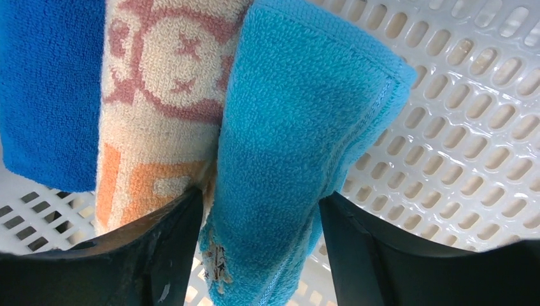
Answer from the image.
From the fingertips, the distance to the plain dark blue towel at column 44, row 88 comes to 11.4 cm.
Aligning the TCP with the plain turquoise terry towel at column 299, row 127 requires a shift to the right.
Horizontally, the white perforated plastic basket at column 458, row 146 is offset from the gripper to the right.
